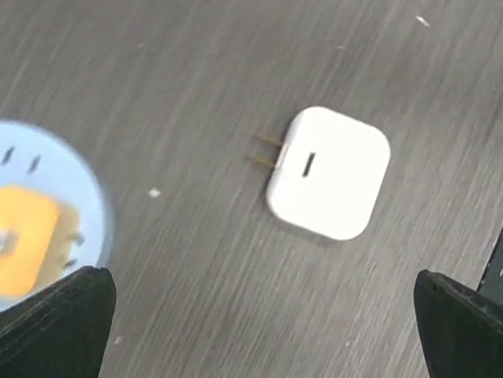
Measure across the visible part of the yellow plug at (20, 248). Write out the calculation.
True size ≈ 4.2 cm
Opposite edges: (5, 297), (38, 192)
Size in pixels = √((38 - 5)² + (297 - 192)²) = 110 px
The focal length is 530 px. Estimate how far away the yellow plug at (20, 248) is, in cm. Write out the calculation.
Distance = focal length × true size / size in pixels = 530 × 4.2 / 110 = 20.2 cm
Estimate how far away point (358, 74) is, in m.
0.30
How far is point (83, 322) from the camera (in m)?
0.12
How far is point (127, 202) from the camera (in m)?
0.28
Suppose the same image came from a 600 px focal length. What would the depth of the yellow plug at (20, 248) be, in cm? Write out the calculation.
Distance = focal length × true size / size in pixels = 600 × 4.2 / 110 = 22.9 cm
